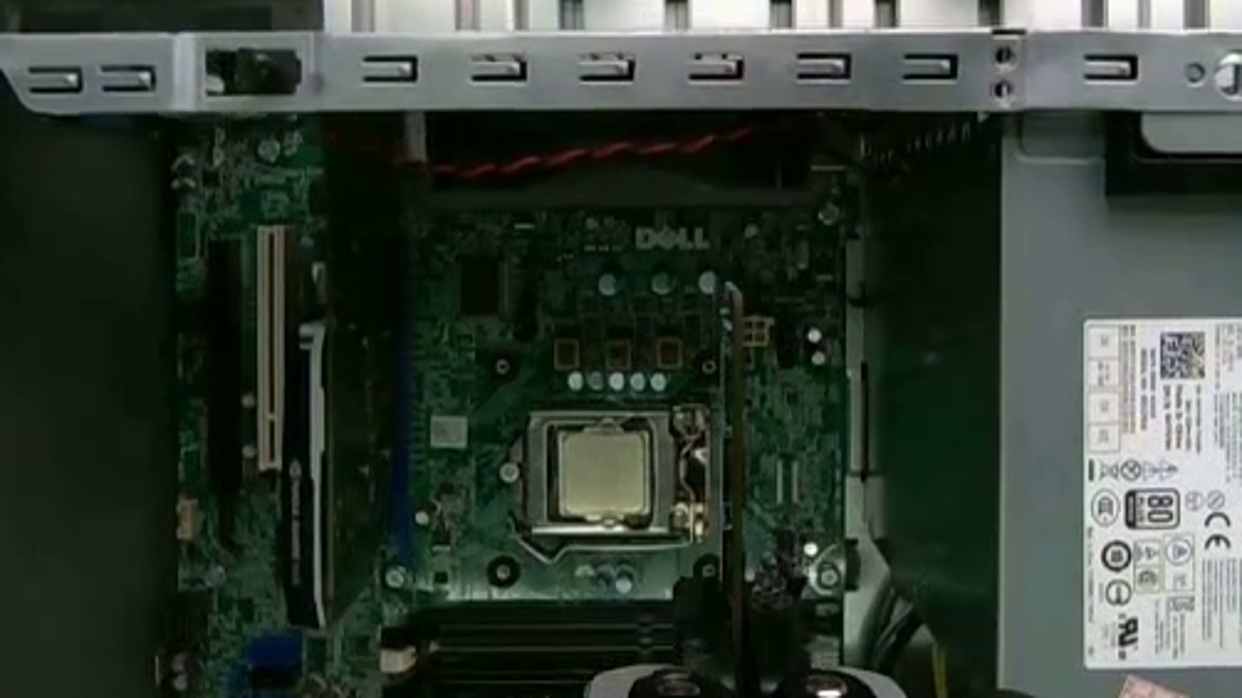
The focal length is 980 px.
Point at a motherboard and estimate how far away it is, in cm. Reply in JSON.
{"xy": [483, 449], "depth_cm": 35.6}
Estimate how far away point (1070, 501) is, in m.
0.216
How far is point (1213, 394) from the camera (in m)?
0.215
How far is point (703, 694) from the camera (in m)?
0.110
